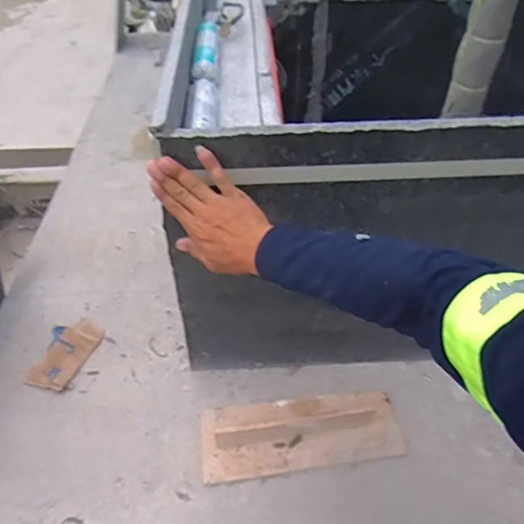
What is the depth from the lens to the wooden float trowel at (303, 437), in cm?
82.5
